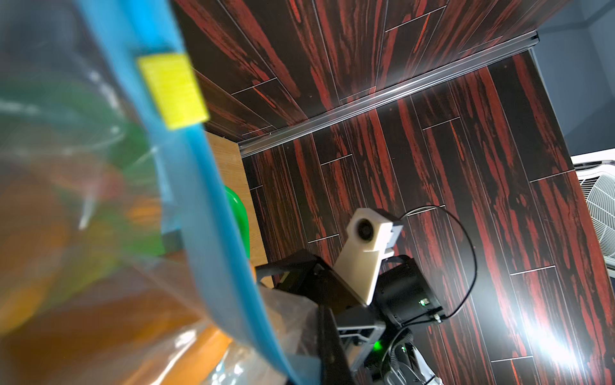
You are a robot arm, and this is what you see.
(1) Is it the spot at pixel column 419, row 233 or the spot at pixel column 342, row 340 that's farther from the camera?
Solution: The spot at pixel column 419, row 233
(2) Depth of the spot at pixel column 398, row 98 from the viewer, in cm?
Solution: About 68.5 cm
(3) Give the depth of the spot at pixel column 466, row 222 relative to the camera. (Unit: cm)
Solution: About 64.2 cm
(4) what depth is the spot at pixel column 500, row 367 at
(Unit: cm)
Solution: About 62.2 cm
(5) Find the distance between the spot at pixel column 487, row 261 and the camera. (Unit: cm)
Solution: About 62.7 cm
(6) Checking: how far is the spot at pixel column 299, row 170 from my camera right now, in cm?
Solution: About 75.5 cm
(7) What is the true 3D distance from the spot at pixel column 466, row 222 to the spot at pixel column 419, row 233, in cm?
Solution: About 13.6 cm
